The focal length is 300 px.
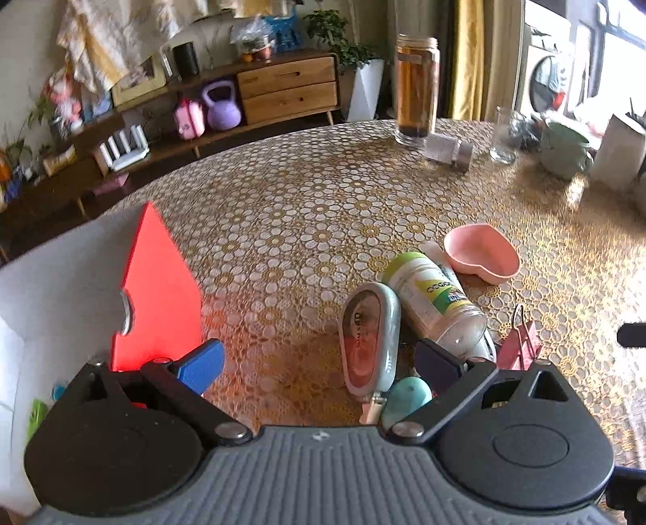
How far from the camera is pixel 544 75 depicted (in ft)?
4.088

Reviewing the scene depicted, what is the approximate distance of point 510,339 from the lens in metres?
0.190

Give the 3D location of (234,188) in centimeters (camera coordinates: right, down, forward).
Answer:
(-11.6, -10.9, 39.2)

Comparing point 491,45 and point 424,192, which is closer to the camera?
point 424,192

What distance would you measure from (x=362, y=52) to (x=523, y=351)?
1.661m

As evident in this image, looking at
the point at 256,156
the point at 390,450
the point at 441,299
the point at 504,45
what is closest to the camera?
the point at 390,450

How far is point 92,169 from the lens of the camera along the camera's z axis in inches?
48.07

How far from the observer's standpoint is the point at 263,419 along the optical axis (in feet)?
0.622

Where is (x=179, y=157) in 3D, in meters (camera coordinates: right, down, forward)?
(-0.859, -0.681, 1.625)

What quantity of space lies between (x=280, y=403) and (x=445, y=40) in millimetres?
1757

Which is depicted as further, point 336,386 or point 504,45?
point 504,45

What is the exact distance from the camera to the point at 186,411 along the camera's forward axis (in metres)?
0.064

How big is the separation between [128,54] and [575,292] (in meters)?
1.939

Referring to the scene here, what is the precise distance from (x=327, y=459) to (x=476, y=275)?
252 millimetres

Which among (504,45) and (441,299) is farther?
(504,45)

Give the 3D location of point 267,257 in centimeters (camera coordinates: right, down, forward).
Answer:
(-5.2, -1.1, 29.6)

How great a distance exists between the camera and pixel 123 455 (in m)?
0.041

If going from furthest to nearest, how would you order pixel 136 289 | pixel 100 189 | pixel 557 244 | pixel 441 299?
pixel 100 189 > pixel 557 244 > pixel 441 299 > pixel 136 289

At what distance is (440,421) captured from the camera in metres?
0.060

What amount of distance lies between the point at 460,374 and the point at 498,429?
0.049 m

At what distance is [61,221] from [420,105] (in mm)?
2081

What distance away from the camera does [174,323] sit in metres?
0.189

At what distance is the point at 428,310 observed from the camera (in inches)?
7.06
